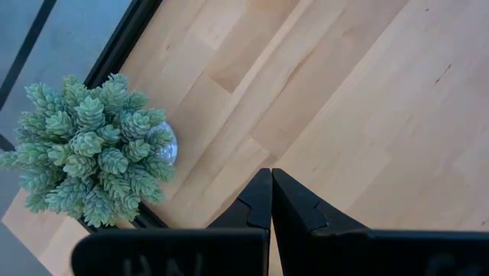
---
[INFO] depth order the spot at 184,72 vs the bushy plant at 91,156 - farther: spot at 184,72
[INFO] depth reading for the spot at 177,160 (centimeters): 32.1
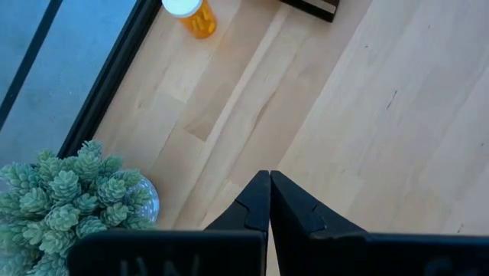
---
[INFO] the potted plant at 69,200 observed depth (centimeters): 21.0
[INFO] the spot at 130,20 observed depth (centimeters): 31.9
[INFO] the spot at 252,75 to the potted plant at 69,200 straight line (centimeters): 22.9
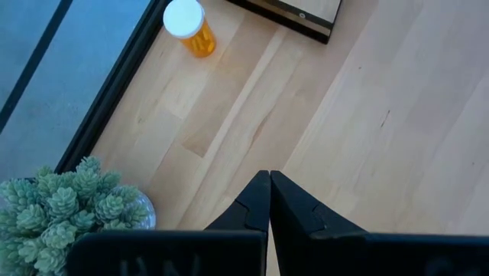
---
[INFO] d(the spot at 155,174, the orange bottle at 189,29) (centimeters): 18.6
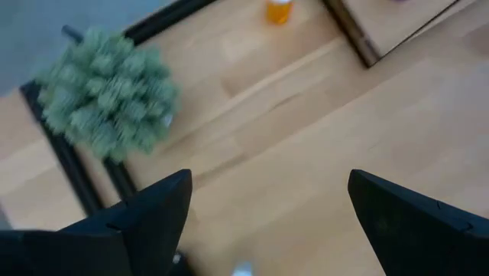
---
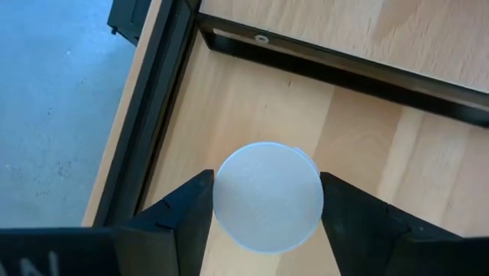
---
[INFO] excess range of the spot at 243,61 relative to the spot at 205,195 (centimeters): 7.2
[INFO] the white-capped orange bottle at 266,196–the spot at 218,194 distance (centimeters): 1.9
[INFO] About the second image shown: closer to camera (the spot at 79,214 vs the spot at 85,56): spot at 79,214
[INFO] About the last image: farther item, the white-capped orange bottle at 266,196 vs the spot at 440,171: spot at 440,171
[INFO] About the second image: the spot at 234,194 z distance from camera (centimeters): 30.6
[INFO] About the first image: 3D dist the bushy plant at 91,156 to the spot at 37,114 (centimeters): 6.9
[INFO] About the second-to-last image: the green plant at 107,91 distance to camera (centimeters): 24.2
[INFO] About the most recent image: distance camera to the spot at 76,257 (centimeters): 3.5
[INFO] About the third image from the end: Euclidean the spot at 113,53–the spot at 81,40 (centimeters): 19.8
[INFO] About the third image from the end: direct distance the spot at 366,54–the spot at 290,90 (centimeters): 10.0
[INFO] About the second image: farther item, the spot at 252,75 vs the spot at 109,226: spot at 252,75
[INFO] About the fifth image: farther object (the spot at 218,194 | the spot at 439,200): spot at 439,200
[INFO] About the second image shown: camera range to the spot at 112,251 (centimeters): 3.5
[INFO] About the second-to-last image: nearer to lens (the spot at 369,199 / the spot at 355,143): spot at 369,199
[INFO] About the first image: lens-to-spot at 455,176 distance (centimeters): 25.5
